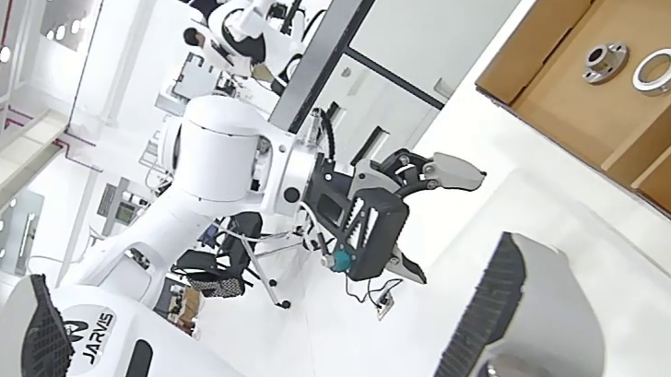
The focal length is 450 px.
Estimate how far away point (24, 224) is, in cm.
540.6
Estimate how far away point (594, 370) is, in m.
0.075
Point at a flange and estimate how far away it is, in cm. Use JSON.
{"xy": [603, 61], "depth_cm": 51.0}
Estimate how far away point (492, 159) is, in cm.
67.2
